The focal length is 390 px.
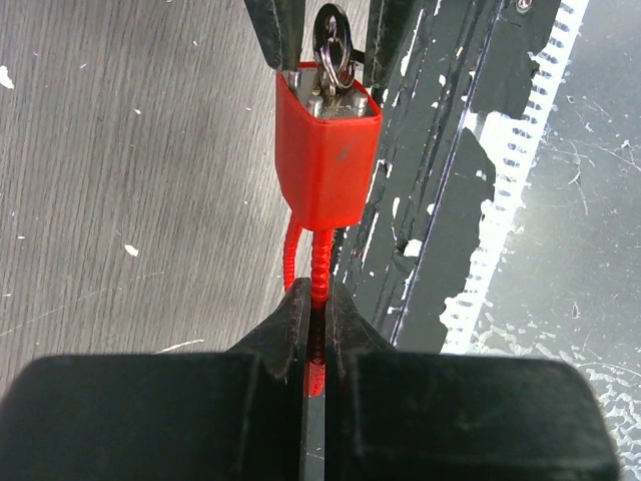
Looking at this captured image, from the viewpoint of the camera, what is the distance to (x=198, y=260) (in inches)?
9.59

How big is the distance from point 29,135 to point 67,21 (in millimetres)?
62

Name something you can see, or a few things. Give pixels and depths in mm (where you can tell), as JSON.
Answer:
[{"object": "key", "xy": [333, 40], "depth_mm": 86}, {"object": "ribbed red cable shackle", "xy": [318, 270]}, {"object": "small red padlock", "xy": [328, 165], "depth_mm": 86}]

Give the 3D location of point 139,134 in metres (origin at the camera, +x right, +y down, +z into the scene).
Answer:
(-0.102, -0.060, 0.219)

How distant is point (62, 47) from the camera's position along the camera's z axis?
201 millimetres

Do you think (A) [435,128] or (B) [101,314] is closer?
(B) [101,314]

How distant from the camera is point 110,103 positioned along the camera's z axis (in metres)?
0.21

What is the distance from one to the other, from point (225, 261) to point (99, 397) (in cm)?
22.0

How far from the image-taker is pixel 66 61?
0.664ft

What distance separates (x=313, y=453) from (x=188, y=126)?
248 millimetres

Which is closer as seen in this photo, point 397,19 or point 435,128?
point 397,19

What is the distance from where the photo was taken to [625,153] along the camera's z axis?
30.8cm

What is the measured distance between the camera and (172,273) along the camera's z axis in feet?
0.79

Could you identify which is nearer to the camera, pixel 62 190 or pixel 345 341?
pixel 345 341

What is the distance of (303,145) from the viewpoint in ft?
0.28

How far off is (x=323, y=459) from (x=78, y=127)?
0.28 meters

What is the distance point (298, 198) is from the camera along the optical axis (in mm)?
97

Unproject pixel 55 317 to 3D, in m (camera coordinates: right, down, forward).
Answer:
(-0.157, 0.044, 0.229)
